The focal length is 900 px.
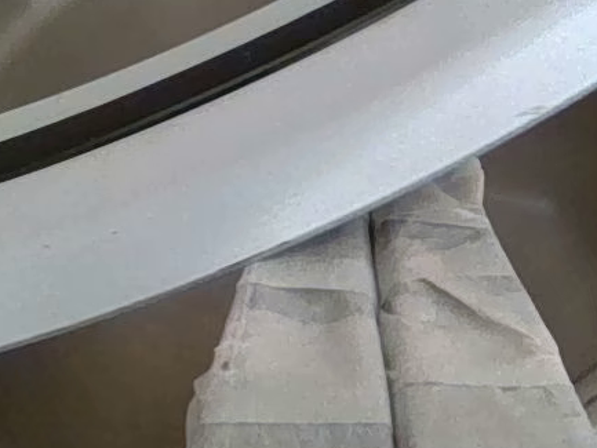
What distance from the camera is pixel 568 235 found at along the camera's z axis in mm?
300

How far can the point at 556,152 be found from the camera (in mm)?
311

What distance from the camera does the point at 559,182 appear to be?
0.309m

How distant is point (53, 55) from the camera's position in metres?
0.375

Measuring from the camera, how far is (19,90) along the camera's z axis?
0.365 metres

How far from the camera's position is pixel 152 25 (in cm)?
37.5
